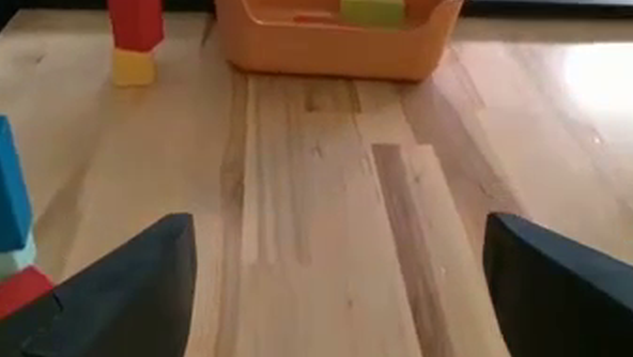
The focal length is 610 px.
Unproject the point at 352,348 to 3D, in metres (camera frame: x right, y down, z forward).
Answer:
(0.017, 0.081, 0.301)

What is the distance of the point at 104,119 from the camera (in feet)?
1.440

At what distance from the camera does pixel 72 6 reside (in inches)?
22.92

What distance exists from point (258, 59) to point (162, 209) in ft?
0.567

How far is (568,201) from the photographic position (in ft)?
1.315

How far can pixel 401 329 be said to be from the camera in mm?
312

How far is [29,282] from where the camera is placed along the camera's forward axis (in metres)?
0.297

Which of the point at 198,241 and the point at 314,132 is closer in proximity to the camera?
the point at 198,241

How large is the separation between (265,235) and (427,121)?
0.174 metres

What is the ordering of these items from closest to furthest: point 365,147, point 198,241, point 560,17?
point 198,241 < point 365,147 < point 560,17

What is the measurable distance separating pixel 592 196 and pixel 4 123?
351 mm

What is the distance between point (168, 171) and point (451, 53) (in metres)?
0.293

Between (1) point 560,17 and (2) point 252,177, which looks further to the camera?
(1) point 560,17

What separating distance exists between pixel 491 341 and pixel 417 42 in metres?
0.248

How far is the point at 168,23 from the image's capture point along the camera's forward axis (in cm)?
57.2

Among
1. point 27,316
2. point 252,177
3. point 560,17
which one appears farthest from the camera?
point 560,17

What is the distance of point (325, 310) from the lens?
0.318 meters

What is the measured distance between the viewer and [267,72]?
0.505m

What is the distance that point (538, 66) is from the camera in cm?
54.6

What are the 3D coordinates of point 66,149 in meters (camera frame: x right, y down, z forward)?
(-0.170, -0.020, 0.408)

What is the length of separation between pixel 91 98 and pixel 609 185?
37.6 cm

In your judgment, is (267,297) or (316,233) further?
(316,233)

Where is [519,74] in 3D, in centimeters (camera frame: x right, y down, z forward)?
(17.6, -9.1, 53.4)
